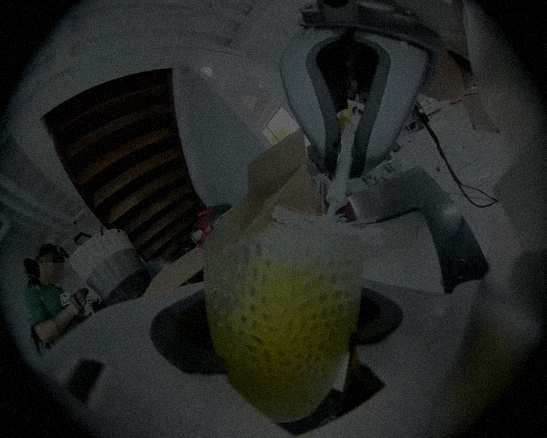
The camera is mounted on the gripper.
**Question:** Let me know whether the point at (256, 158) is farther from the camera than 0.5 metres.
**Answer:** yes

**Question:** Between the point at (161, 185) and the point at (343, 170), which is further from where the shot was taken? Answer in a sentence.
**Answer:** Comparing the point at (343, 170) with the point at (161, 185), the object at greater depth is the point at (161, 185).

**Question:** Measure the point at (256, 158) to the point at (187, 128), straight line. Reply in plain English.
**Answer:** Straight-line distance, the point at (256, 158) to the point at (187, 128): 1.09 metres.

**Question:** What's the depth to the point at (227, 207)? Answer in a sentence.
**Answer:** The point at (227, 207) lies at roughly 1.32 metres from the camera.

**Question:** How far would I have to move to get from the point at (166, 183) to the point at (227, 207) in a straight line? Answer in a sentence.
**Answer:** The real-world distance between the point at (166, 183) and the point at (227, 207) is approximately 0.96 metres.

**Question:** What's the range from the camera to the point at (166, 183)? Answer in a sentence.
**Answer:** The point at (166, 183) has a depth from the camera of 1.33 metres.

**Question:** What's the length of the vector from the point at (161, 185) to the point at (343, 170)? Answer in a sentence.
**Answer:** The point at (161, 185) and the point at (343, 170) sit about 1.97 metres from each other.

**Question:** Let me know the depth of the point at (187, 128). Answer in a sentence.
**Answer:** Seen from the camera, the point at (187, 128) lies at a depth of 1.17 metres.

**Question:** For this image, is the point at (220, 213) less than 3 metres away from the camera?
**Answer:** yes

